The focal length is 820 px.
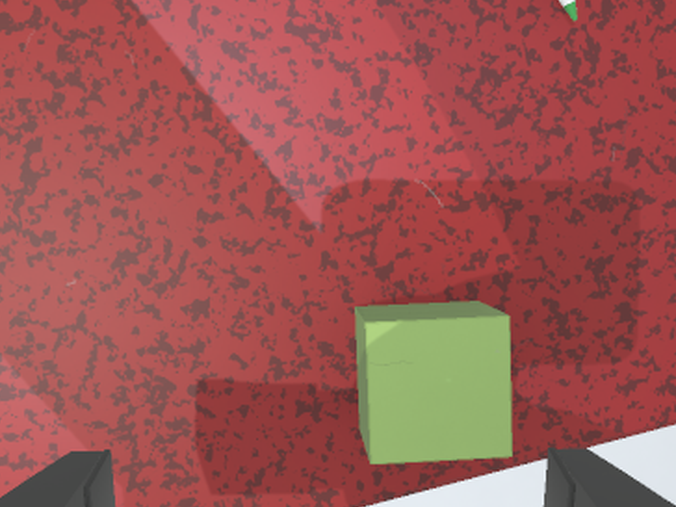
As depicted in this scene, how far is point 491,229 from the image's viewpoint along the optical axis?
0.204 m

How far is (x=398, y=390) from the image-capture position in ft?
0.569

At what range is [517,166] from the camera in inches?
8.03

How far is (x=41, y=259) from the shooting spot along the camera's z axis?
0.199 metres

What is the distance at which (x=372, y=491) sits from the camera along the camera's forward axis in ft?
0.676

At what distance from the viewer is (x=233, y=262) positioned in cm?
20.1

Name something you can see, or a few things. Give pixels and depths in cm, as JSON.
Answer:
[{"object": "block", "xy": [433, 381], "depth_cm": 17.4}]

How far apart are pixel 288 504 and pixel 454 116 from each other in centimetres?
10.6

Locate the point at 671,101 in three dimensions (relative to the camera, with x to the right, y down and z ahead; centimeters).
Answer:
(8.3, -3.8, 20.5)

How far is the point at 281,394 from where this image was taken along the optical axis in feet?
0.668

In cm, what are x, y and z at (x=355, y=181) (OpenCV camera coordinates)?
(0.4, -1.8, 20.2)

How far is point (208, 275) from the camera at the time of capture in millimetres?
201

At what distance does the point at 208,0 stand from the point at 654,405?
15.0cm
